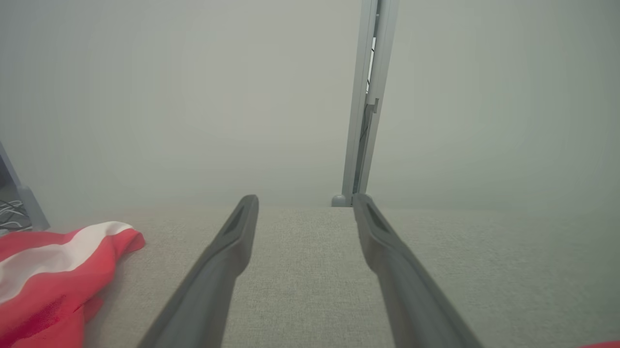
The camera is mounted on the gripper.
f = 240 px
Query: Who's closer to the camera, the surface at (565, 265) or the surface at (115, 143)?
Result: The surface at (565, 265).
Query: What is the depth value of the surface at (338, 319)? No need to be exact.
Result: About 201 mm.
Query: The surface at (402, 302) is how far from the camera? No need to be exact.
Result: About 63 mm.
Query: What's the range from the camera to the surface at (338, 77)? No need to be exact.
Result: About 536 mm.
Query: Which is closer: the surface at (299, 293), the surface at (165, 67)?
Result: The surface at (299, 293).
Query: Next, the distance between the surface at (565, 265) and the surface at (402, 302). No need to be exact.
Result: About 350 mm.
